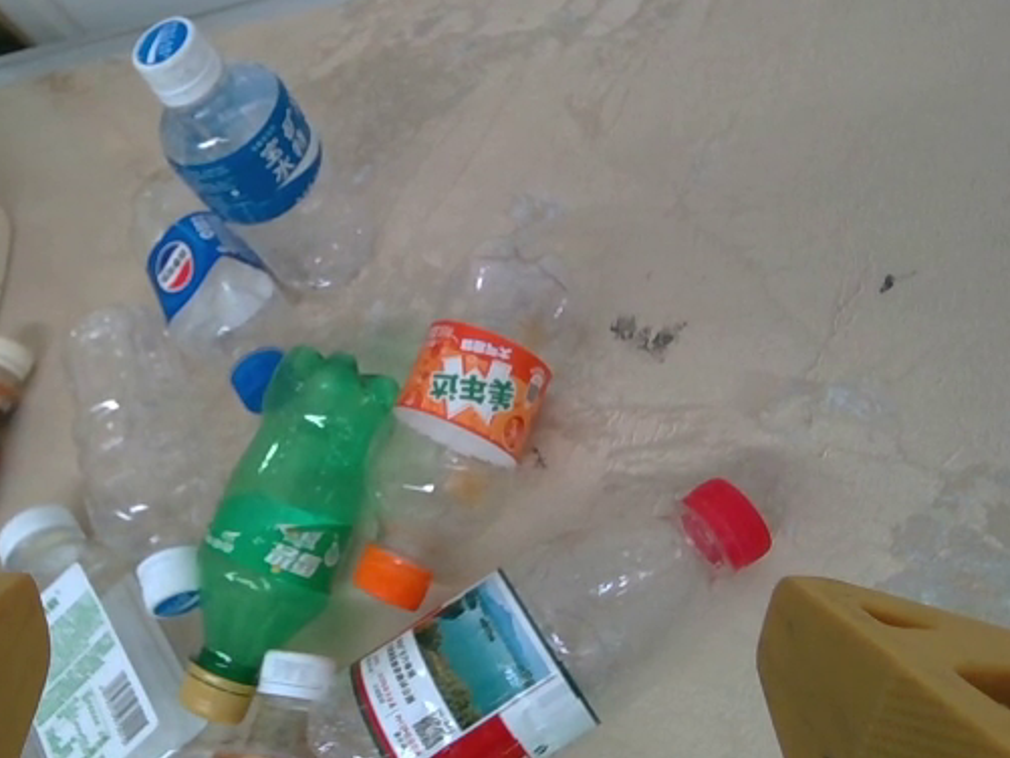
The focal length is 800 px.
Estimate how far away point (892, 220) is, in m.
0.339
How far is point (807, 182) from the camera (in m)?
0.362
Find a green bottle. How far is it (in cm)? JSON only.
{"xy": [285, 523], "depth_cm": 32.7}
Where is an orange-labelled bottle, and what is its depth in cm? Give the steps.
Position in the image: (476, 388)
Opposite edges: (395, 605), (527, 258)
Apparent size = sqrt((527 - 395)^2 + (605 - 258)^2) = 371 px
True size ≈ 15.6 cm
Distance from the camera = focal length * true size / apparent size = 800 * 15.6 / 371 = 33.6 cm
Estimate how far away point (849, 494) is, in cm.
30.0
